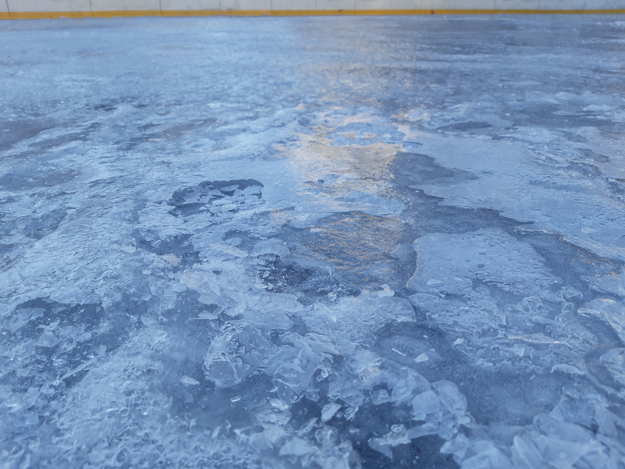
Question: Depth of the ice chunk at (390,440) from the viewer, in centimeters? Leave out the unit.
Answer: 113.2

